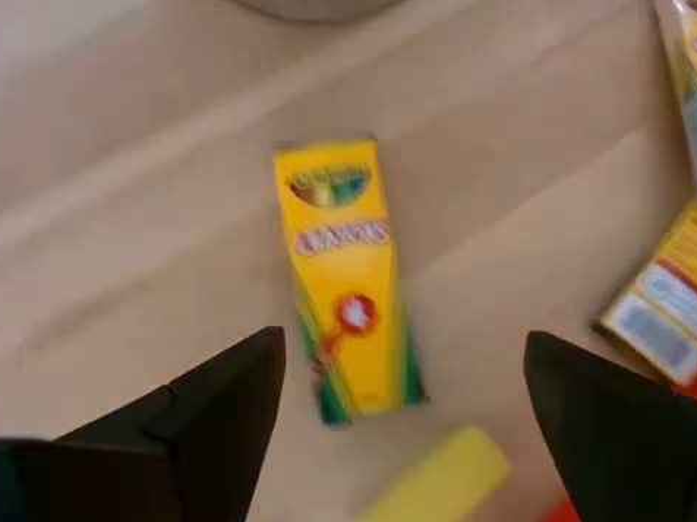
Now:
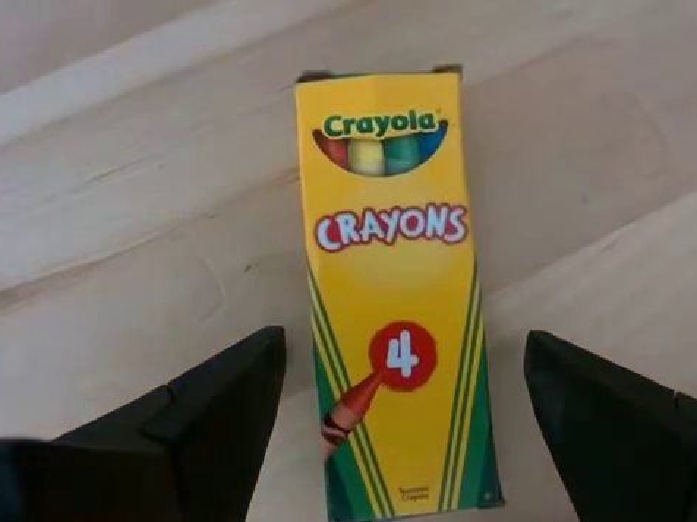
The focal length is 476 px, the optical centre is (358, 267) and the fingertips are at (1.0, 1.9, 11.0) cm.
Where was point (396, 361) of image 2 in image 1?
[354, 320]
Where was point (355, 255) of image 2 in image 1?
[322, 257]
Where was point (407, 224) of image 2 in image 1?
[353, 235]
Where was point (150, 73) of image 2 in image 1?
[168, 158]
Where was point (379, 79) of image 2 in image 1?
[326, 150]
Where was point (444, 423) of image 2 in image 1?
[387, 354]
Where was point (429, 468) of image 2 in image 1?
[378, 382]
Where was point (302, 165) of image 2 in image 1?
[282, 206]
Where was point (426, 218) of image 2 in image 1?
[364, 230]
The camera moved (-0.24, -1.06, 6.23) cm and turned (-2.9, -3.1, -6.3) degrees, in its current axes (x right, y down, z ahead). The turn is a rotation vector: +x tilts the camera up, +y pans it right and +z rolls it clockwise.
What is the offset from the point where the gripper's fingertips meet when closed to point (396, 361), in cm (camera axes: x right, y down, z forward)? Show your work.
In image 1: (354, 320)
Lens distortion: small
Without the rotation = (354, 320) rotated by (2.9, 3.1, 6.3) degrees = (375, 296)
Shift in y = 296 - 361 = -65 px
Pixels from centre = 296 - 267 = 29 px
Depth = (focal length * move down - pixels from centre * move ahead) / shift = (476 * (-1.06) - 29 * 6.23) / (-65) = (-504.56 - 180.67) / (-65) = -685.23 / (-65) = 10.5 cm
Right of the camera = (x - centre x) * depth / focal length = (396 - 358) * 10.5 / 476 = 0.8 cm
Down from the camera = (y - centre y) * depth / focal length = (361 - 267) * 10.5 / 476 = 2.1 cm
From the fingertips = (right, down, depth) - fingertips = (0.8, 2.1, 10.5) - (1.0, 1.9, 11.0) = (-0.2, 0.2, -0.5) cm
If I closed now, would that point be between the fingertips? yes
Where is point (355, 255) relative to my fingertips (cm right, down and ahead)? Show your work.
In image 1: (322, 257)
Lens distortion: small
Without the rotation = (322, 257) rotated by (2.9, 3.1, 6.3) degrees = (350, 230)
Shift in y = 230 - 255 = -25 px
Pixels from centre = 230 - 267 = -37 px
Depth = (focal length * move down - pixels from centre * move ahead) / shift = (476 * (-1.06) - (-37) * 6.23) / (-25) = (-504.56 - (-230.51)) / (-25) = -274.05 / (-25) = 11.0 cm
Right of the camera = (x - centre x) * depth / focal length = (355 - 358) * 11.0 / 476 = -0.1 cm
Down from the camera = (y - centre y) * depth / focal length = (255 - 267) * 11.0 / 476 = -0.3 cm
From the fingertips = (right, down, depth) - fingertips = (-0.1, -0.3, 11.0) - (1.0, 1.9, 11.0) = (-1.1, -2.2, 0.0) cm
If I closed now, would that point be between the fingertips? no
